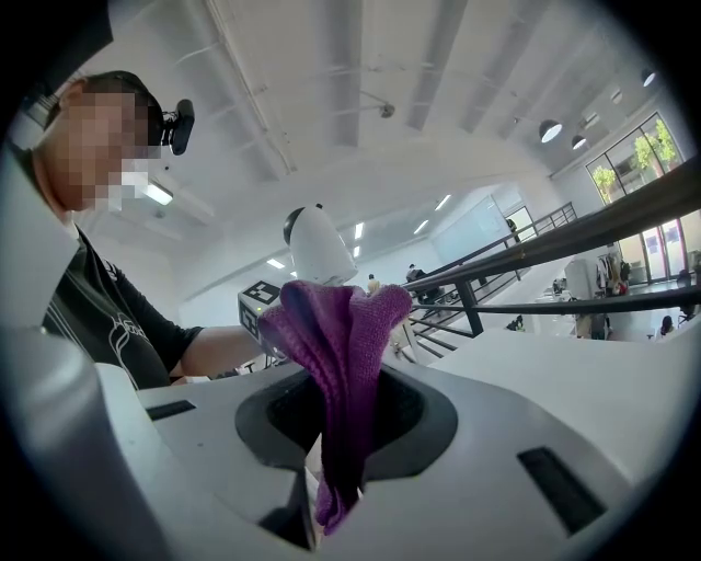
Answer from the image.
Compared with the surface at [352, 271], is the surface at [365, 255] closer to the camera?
No
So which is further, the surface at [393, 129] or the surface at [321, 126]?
That's the surface at [393, 129].
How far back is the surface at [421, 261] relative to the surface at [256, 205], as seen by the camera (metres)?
4.42m behind.
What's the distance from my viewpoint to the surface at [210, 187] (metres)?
It's about 2.01m away.
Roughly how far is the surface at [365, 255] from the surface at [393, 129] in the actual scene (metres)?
Just about 4.75m.
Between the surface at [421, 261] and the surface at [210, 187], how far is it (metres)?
7.37m
